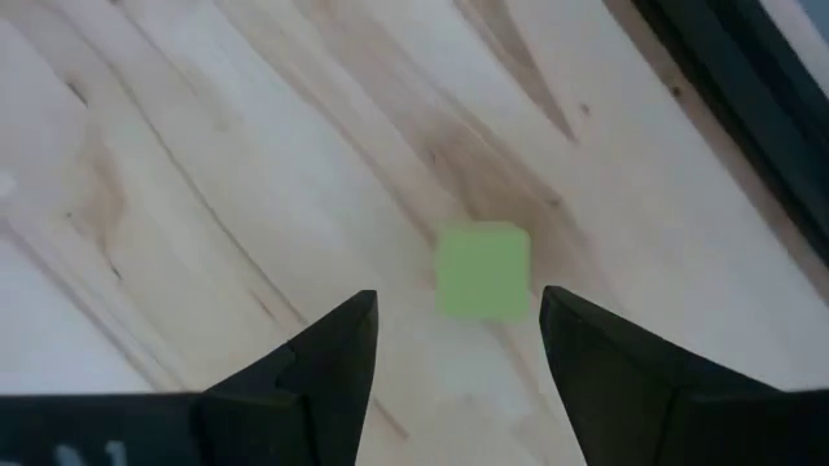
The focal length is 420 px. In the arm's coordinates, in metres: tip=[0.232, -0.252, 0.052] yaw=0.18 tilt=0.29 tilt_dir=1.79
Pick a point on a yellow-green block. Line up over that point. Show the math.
Yellow-green block: at (482, 260)
Going straight down, the gripper lands at: (454, 287)
Offset right in the picture ≈ 0.009 m
Offset up in the picture ≈ 0.009 m
Picture right, in the arm's axes = (cos(yaw), sin(yaw)) = (cos(0.18), sin(0.18)) = (0.984, 0.179)
Picture up, in the arm's axes = (-sin(yaw), cos(yaw)) = (-0.179, 0.984)
Move = offset right · picture right + offset up · picture up = 0.009 · (0.984, 0.179) + 0.009 · (-0.179, 0.984) = (0.007, 0.010) m
Target = tip + move = (0.232, -0.252) + (0.007, 0.010) = (0.239, -0.242) m
Length of the move = √(0.007² + 0.010²) = 0.012 m
Lined up to begin with (within 0.02 m)? 0.012 < 0.02, so yes
